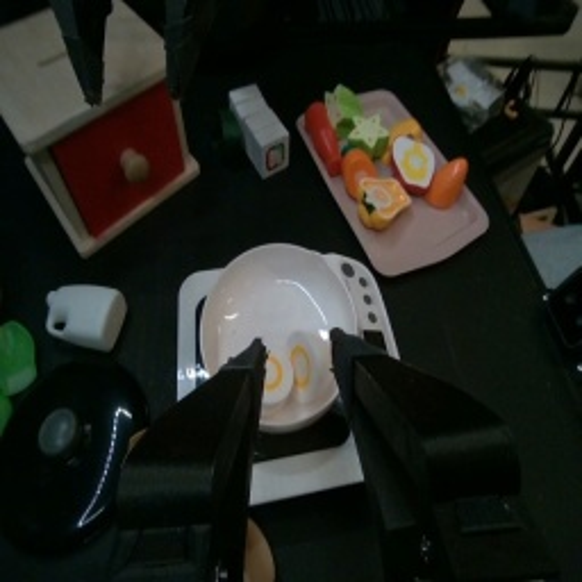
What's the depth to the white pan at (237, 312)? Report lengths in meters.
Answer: It's 0.292 m away.
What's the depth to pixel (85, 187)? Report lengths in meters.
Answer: It's 0.340 m away.
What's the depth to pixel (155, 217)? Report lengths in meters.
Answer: It's 0.397 m away.
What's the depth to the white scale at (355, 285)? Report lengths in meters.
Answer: It's 0.336 m away.
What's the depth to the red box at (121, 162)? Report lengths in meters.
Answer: It's 0.354 m away.
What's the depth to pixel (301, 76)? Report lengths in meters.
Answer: It's 0.525 m away.
